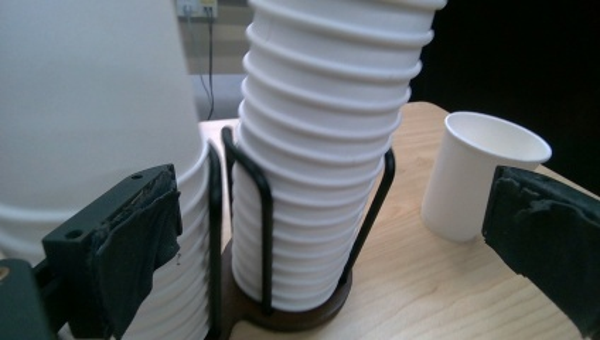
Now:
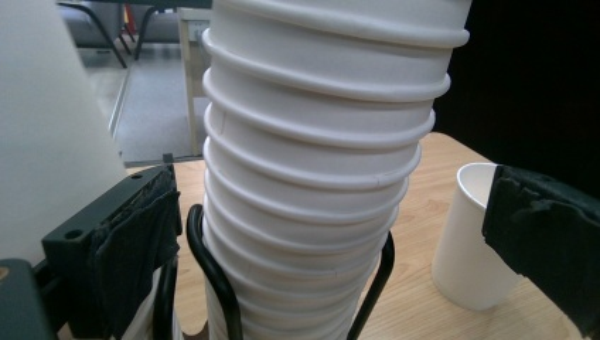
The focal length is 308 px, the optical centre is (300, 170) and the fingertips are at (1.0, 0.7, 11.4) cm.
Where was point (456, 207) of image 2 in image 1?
[443, 151]
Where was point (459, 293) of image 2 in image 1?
[444, 228]
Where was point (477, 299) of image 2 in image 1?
[460, 231]
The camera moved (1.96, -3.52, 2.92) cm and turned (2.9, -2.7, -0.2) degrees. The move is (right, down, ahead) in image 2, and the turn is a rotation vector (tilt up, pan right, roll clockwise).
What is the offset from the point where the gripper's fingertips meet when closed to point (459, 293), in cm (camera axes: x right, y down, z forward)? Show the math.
Same point in image 1: (444, 228)
Lens distortion: small
Without the rotation = (444, 228) rotated by (-2.9, 2.7, 0.2) degrees = (464, 246)
Parallax in y = 246 - 293 = -47 px
Pixels from centre = 246 - 170 = 76 px
Depth = (focal length × move down - pixels from centre × move ahead) / parallax = (308 × (-3.52) - 76 × 2.92) / (-47) = (-1084.16 - 221.92) / (-47) = -1306.08 / (-47) = 27.8 cm
Right of the camera ≈ 14.6 cm
Down from the camera ≈ 11.2 cm
Offset = (right, down, depth) - fingertips = (14.6, 11.2, 27.8) - (1.0, 0.7, 11.4) = (13.6, 10.5, 16.4) cm
Is that point where the fingertips would close? no
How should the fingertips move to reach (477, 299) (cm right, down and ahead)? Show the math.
Same point in image 1: (460, 231)
Lens distortion: small
Without the rotation = (460, 231) rotated by (-2.9, 2.7, 0.2) degrees = (481, 250)
Parallax in y = 250 - 299 = -49 px
Pixels from centre = 250 - 170 = 80 px
Depth = (focal length × move down - pixels from centre × move ahead) / parallax = (308 × (-3.52) - 80 × 2.92) / (-49) = (-1084.16 - 233.6) / (-49) = -1317.76 / (-49) = 26.9 cm
Right of the camera ≈ 15.7 cm
Down from the camera ≈ 11.4 cm
Offset = (right, down, depth) - fingertips = (15.7, 11.4, 26.9) - (1.0, 0.7, 11.4) = (14.7, 10.7, 15.5) cm
Is that point where the fingertips would close? no
